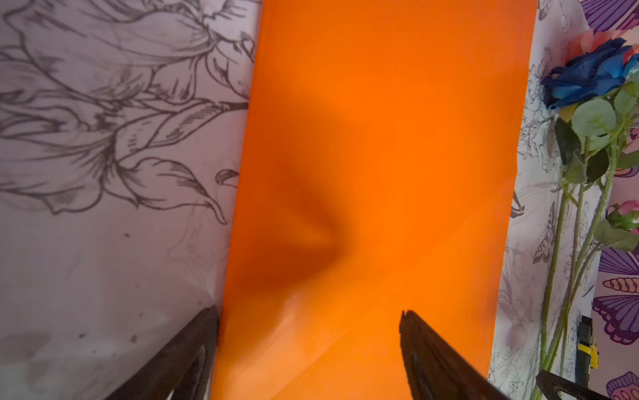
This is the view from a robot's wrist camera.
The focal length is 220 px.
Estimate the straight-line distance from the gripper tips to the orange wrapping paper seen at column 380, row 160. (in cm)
8.6 centimetres from the fingertips.
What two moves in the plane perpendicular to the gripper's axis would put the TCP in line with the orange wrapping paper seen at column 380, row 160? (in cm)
Go 4.2 centimetres right and 4.8 centimetres up.
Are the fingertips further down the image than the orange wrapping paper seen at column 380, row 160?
Yes.
